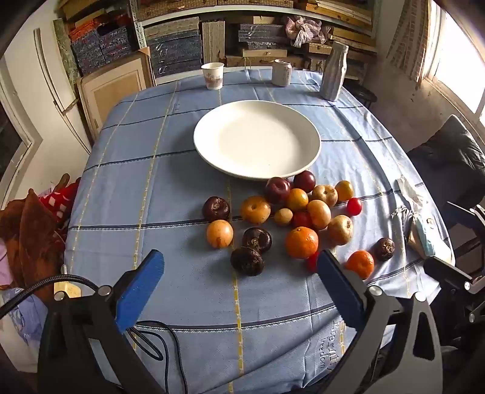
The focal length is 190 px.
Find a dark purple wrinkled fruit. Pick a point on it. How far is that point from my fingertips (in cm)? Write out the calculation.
Where the fingertips would meet: at (239, 248), depth ≈ 13.1 cm
Dark purple wrinkled fruit: at (216, 207), depth ≈ 28.4 cm
Forward = object depth − fingertip depth = 28.4 − 13.1 = 15.3 cm
Right of the fingertips ≈ -3.6 cm
Down from the fingertips ≈ -2.4 cm
Total distance = √(forward² + right² + down²) = √(15.3² + (-3.6)² + (-2.4)²) = 15.9 cm
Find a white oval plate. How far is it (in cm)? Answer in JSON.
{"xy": [258, 140], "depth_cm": 37.8}
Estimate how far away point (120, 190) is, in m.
0.323
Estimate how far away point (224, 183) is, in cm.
33.1
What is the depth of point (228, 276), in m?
0.247
